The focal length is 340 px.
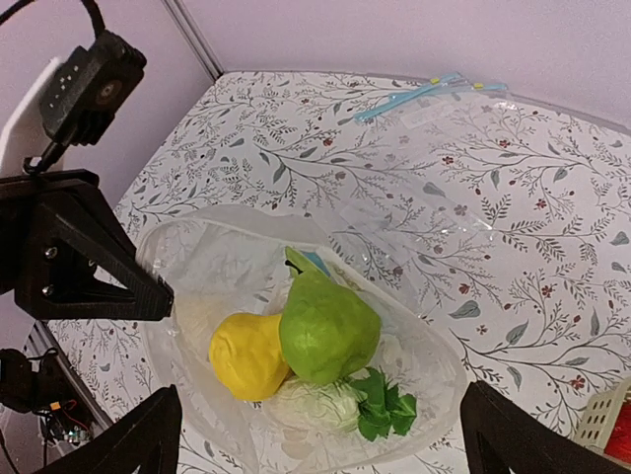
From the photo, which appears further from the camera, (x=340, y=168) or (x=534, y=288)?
(x=340, y=168)

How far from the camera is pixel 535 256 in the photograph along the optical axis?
0.325 m

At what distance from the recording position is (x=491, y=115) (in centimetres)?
43.9

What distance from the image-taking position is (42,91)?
108 millimetres

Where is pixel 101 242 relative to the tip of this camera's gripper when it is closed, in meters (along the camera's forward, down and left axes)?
(0.037, -0.049, 0.099)

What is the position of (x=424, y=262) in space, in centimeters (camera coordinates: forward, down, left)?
(36.7, 3.0, -12.1)

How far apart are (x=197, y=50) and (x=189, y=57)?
0.026m

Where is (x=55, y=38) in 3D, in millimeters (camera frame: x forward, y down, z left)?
(421, -369, 490)

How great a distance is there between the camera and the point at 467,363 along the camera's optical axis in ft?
0.980

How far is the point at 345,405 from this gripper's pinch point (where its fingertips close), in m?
0.139

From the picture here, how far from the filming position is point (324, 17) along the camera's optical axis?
51.8 cm

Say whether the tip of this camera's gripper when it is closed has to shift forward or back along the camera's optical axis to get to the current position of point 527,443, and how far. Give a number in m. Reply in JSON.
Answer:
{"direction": "back", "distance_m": 0.037}

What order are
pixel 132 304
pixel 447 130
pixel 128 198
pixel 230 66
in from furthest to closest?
pixel 230 66 → pixel 128 198 → pixel 447 130 → pixel 132 304

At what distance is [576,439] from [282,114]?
2.083ft

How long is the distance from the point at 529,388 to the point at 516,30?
0.469 meters

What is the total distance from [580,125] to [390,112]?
0.306 metres

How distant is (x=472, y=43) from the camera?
429 mm

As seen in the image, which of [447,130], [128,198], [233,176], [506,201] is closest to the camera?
[506,201]

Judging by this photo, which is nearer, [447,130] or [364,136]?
[447,130]

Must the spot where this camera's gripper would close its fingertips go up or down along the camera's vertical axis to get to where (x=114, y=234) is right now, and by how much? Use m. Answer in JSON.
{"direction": "up", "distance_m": 0.053}

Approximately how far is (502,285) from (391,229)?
0.147 metres

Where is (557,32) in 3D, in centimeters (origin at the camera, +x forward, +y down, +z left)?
(32.9, -28.6, -33.9)

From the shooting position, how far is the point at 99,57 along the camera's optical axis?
107 mm

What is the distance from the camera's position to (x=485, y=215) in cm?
36.9

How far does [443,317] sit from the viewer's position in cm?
33.0

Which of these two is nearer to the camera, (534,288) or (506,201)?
(534,288)

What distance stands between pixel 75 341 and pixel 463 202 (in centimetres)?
65.8
